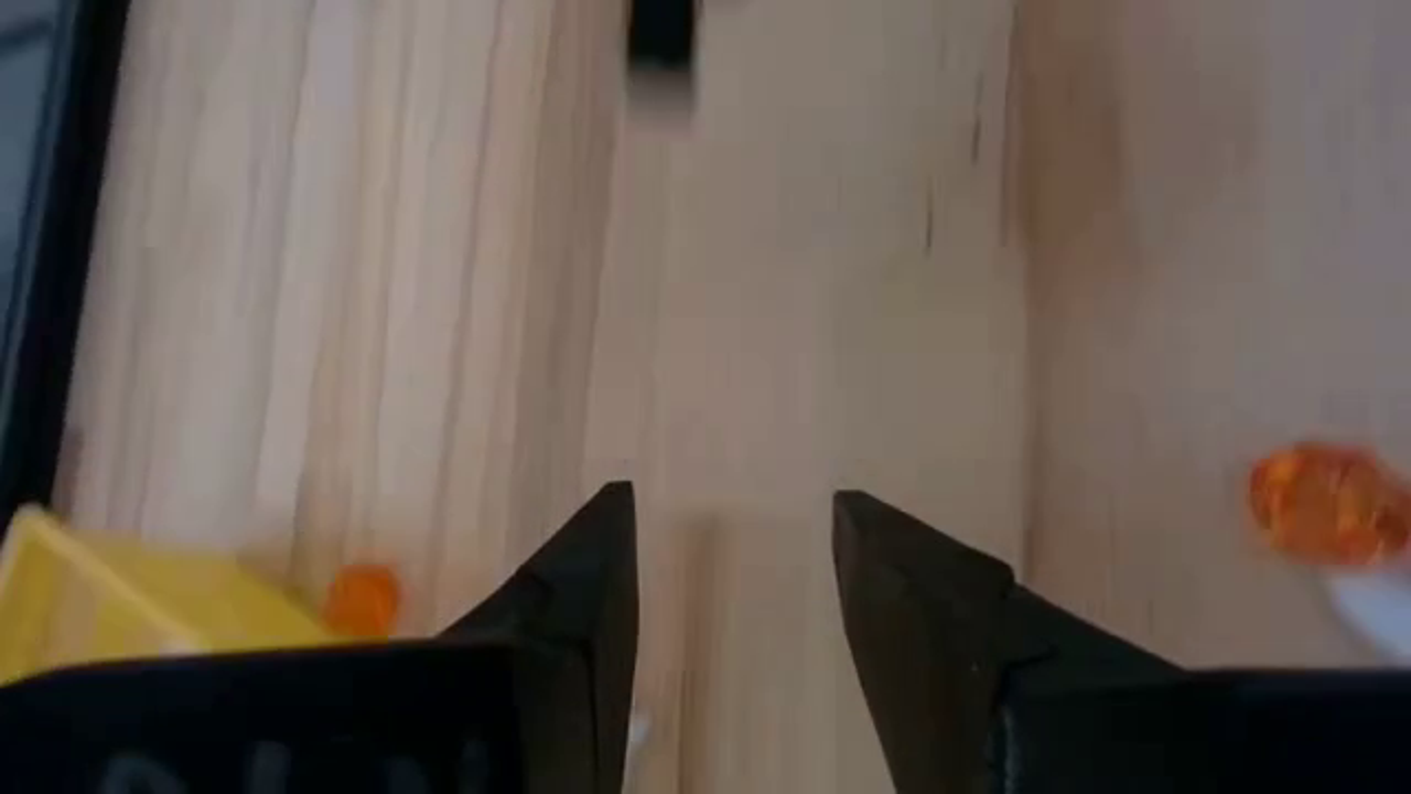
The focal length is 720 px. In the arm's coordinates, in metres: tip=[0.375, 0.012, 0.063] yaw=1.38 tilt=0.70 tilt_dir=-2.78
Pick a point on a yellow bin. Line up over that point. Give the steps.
Yellow bin: at (135, 605)
Going straight down, the gripper lands at: (866, 542)
Error right in the image ≈ -0.177 m
Error up in the image ≈ -0.016 m
Image right, in the arm's axes = (cos(yaw), sin(yaw)) = (cos(1.38), sin(1.38)) = (0.190, 0.982)
Image up, in the arm's axes = (-sin(yaw), cos(yaw)) = (-0.982, 0.190)
Move = error right × image right + error up × image up = -0.177 × (0.190, 0.982) + (-0.016) × (-0.982, 0.190) = (-0.018, -0.177) m
Target = tip + move = (0.375, 0.012) + (-0.018, -0.177) = (0.357, -0.165) m
Length of the move = √((-0.018)² + (-0.177)²) = 0.178 m
Lined up before the move (within 0.02 m)? 0.178 ≥ 0.02, so no
